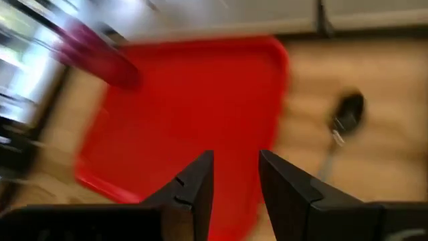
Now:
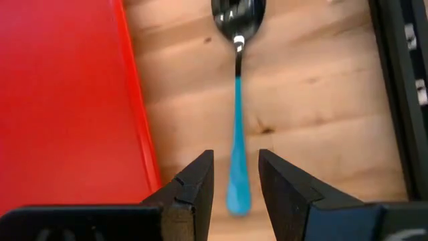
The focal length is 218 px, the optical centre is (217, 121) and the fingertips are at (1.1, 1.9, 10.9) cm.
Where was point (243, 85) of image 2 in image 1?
[332, 162]
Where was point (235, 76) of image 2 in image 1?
[328, 154]
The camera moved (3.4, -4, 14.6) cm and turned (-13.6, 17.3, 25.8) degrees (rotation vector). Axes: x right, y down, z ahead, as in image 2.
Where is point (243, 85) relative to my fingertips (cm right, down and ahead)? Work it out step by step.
Match in image 1: (332, 162)
Lens distortion: small
With the camera's turn undone = (332, 162) rotated by (13.6, -17.3, -25.8) degrees = (254, 75)
Parallax in x = 254 − 243 = 11 px
Pixels from centre = 254 − 217 = 37 px
Depth = (focal length × move right − pixels from centre × move ahead) / parallax = (218 × 3.4 − 37 × 14.6) / 11 = (741.2 − 540.2) / 11 = 201 / 11 = 18.3 cm
Right of the camera = (x − centre x) × depth / focal length = (243 − 217) × 18.3 / 218 = 2.2 cm
Down from the camera = (y − centre y) × depth / focal length = (85 − 121) × 18.3 / 218 = -3.0 cm
Offset = (right, down, depth) − fingertips = (2.2, -3.0, 18.3) − (1.1, 1.9, 10.9) = (1.1, -4.9, 7.4) cm
Between the fingers? no
